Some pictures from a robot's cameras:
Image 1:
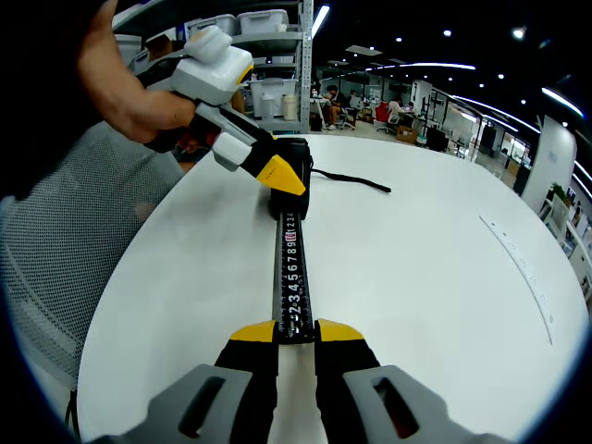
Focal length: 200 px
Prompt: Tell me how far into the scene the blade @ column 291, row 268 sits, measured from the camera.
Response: 15.6 cm

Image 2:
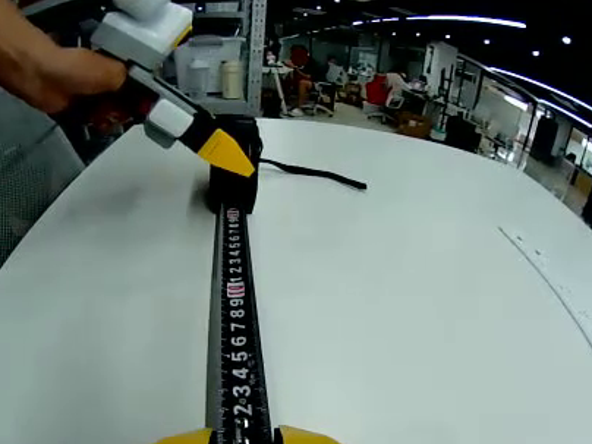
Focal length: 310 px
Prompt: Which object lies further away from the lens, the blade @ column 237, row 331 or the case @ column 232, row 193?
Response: The case

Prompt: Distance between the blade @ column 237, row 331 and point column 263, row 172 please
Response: 26.0 cm

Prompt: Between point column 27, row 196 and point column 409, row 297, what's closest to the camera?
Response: Point column 409, row 297

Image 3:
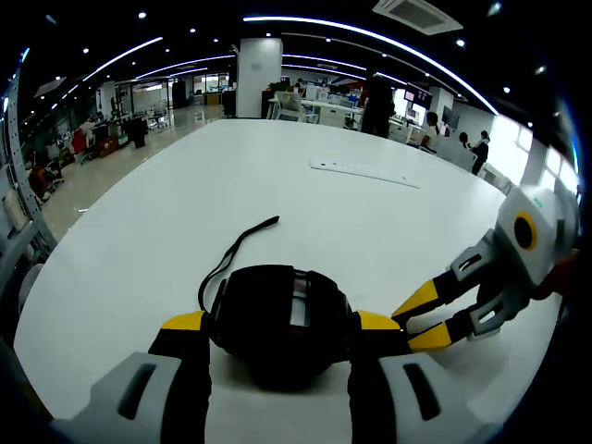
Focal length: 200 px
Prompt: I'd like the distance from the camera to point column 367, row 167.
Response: 46.8 cm

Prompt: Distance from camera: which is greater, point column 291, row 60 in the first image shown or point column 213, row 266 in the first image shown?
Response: Point column 291, row 60 in the first image shown

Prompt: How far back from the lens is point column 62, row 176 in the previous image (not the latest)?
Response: 33.8 cm

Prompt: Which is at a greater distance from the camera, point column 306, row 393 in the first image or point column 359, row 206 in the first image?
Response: Point column 359, row 206 in the first image

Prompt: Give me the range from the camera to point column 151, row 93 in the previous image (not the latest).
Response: 19.7 cm

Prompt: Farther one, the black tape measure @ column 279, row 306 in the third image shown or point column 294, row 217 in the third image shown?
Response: Point column 294, row 217 in the third image shown

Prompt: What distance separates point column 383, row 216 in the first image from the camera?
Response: 24.0 cm

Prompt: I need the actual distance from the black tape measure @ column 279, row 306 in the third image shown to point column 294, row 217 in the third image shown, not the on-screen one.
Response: 19.4 cm

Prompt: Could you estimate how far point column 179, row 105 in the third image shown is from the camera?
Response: 458.7 cm

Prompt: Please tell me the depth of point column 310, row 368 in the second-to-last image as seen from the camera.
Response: 15.4 cm

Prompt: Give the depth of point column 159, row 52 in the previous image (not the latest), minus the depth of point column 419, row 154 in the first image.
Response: -31.7 cm

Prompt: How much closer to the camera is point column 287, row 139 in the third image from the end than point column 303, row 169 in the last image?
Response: 18.7 cm

